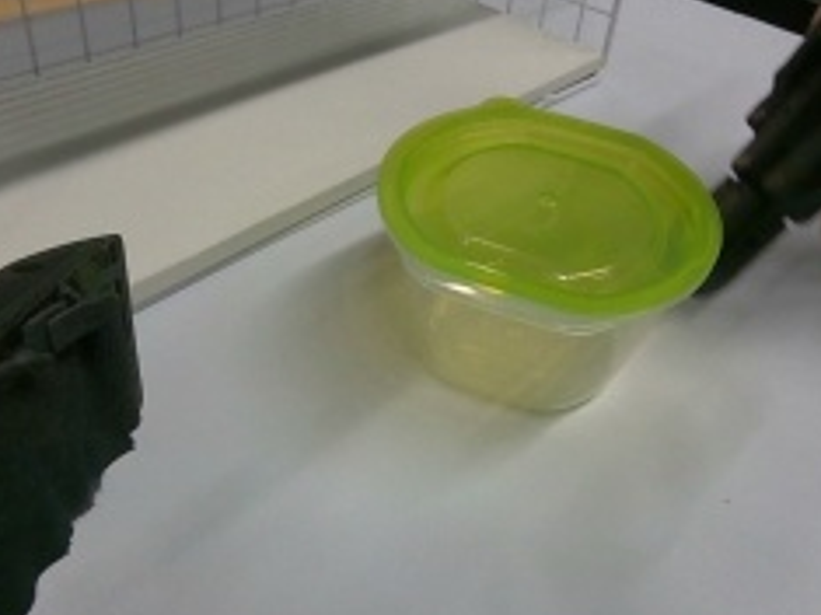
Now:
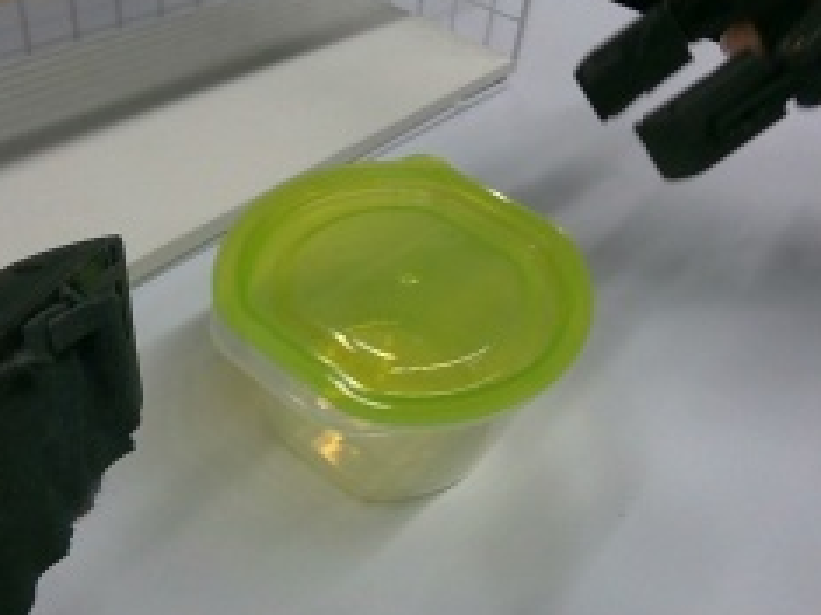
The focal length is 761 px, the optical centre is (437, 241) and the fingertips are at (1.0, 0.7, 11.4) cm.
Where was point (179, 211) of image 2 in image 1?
[279, 190]
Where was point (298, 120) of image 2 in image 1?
[390, 108]
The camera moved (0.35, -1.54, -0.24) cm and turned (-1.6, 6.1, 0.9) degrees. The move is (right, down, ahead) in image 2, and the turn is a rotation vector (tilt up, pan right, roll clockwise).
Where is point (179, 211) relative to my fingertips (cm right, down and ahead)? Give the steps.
Match in image 1: (279, 190)
Lens distortion: small
Corrected for the turn = (279, 190) rotated by (1.6, -6.1, -0.9) degrees = (191, 170)
Parallax in y = 170 - 211 = -41 px
Pixels from centre = 170 - 241 = -71 px
Depth = (focal length × move down - pixels from centre × move ahead) / parallax = (761 × (-1.54) - (-71) × (-0.24)) / (-41) = (-1171.94 - 17.04) / (-41) = -1188.98 / (-41) = 29.0 cm
Right of the camera = (x - centre x) × depth / focal length = (179 - 437) × 29.0 / 761 = -9.8 cm
Down from the camera = (y - centre y) × depth / focal length = (211 - 241) × 29.0 / 761 = -1.1 cm
From the fingertips = (right, down, depth) - fingertips = (-9.8, -1.1, 29.0) - (1.0, 0.7, 11.4) = (-10.8, -1.8, 17.6) cm
If I closed now, would that point be between the fingertips? no
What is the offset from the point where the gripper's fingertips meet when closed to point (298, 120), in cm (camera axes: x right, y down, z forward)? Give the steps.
Match in image 1: (390, 108)
Lens distortion: small
Corrected for the turn = (390, 108) rotated by (1.6, -6.1, -0.9) degrees = (305, 86)
Parallax in y = 86 - 120 = -34 px
Pixels from centre = 86 - 241 = -155 px
Depth = (focal length × move down - pixels from centre × move ahead) / parallax = (761 × (-1.54) - (-155) × (-0.24)) / (-34) = (-1171.94 - 37.2) / (-34) = -1209.14 / (-34) = 35.6 cm
Right of the camera = (x - centre x) × depth / focal length = (298 - 437) × 35.6 / 761 = -6.5 cm
Down from the camera = (y - centre y) × depth / focal length = (120 - 241) × 35.6 / 761 = -5.7 cm
From the fingertips = (right, down, depth) - fingertips = (-6.5, -5.7, 35.6) - (1.0, 0.7, 11.4) = (-7.5, -6.4, 24.2) cm
If I closed now, would that point be between the fingertips? no
